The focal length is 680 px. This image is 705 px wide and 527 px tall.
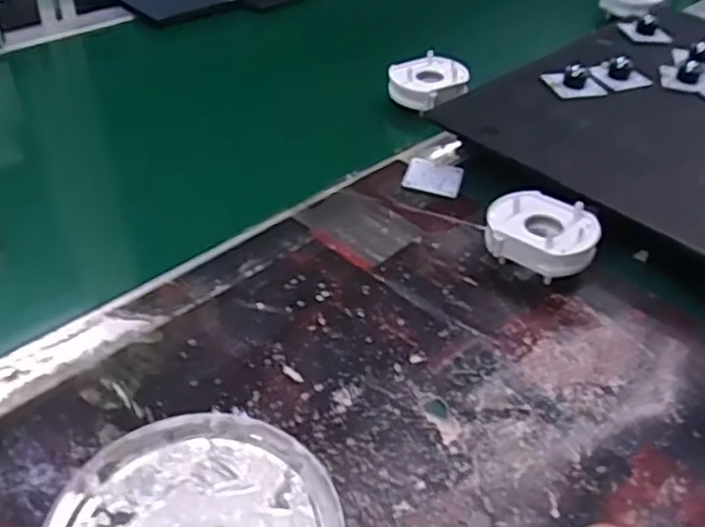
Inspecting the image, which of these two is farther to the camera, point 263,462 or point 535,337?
point 535,337

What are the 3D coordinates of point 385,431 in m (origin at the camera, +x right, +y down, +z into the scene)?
(0.017, 0.089, 0.362)

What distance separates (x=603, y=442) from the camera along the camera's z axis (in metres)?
0.360

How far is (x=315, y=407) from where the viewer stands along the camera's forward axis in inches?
14.65

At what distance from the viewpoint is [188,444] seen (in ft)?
1.142

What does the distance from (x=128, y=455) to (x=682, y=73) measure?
57.7cm

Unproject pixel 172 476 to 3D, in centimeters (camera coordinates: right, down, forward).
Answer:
(-8.8, 10.4, 33.5)

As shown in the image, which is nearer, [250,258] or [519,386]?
[519,386]

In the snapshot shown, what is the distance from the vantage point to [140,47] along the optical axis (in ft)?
2.631

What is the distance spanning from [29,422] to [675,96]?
581 millimetres

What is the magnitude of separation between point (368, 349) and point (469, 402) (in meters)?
0.066

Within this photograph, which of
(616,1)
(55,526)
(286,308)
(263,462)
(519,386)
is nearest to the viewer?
(55,526)

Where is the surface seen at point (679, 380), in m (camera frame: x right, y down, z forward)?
(0.190, 0.068, 0.398)

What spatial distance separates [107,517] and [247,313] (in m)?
0.146

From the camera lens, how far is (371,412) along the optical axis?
371 mm

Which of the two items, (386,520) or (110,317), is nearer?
(386,520)

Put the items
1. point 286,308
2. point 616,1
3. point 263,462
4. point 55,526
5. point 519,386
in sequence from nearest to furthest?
point 55,526 < point 263,462 < point 519,386 < point 286,308 < point 616,1

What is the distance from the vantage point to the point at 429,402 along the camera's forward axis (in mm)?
377

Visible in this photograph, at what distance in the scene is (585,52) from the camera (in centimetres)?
67.4

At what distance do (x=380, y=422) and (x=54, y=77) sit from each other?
0.644 meters

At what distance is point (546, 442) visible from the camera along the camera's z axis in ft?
1.180

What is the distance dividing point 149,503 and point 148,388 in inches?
2.79

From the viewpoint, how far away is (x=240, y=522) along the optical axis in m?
0.311
